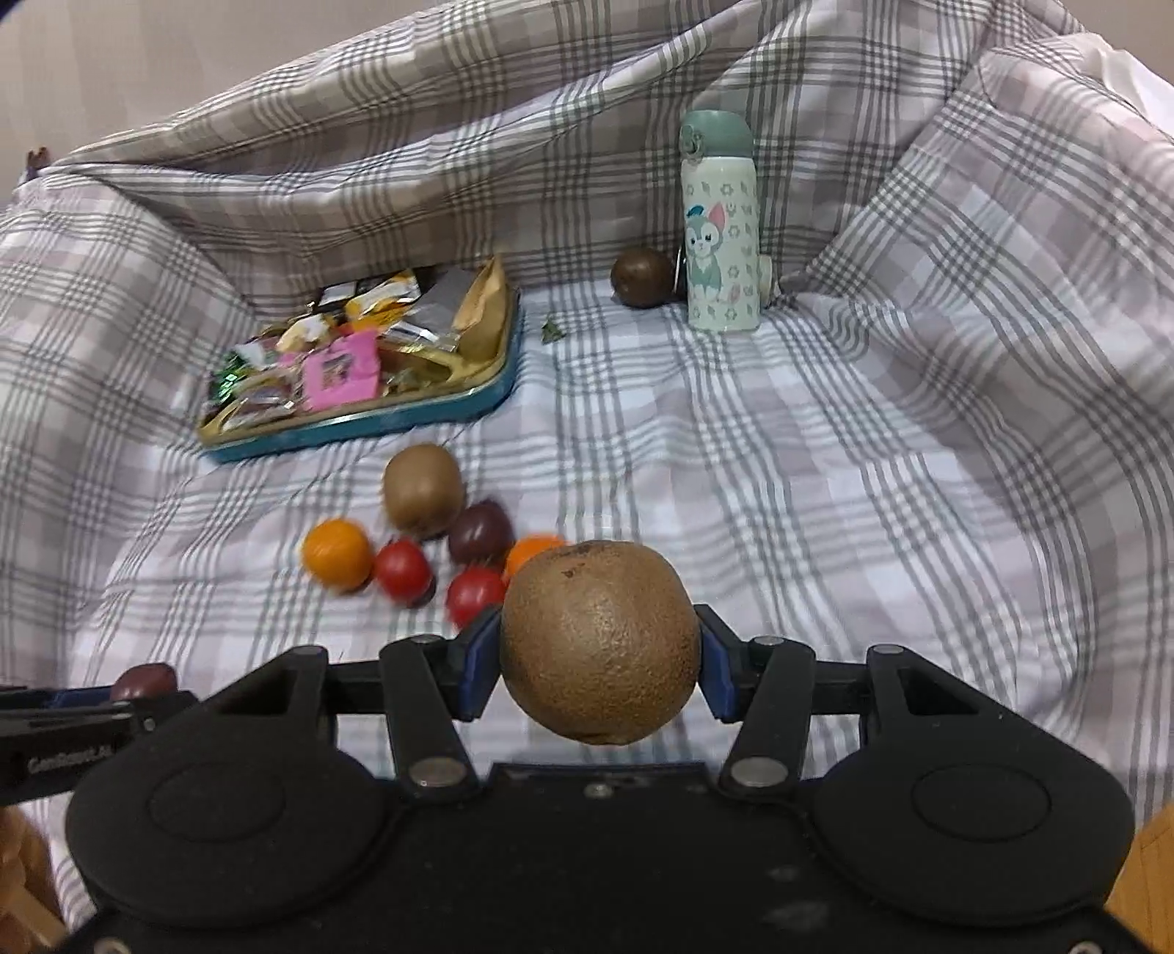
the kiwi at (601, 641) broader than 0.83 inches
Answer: yes
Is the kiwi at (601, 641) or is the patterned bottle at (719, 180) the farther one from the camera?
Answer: patterned bottle
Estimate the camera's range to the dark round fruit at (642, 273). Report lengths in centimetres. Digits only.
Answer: 48.1
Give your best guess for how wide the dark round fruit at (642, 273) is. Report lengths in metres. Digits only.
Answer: 0.059
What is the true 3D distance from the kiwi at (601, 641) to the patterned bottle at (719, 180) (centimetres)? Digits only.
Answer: 40.1
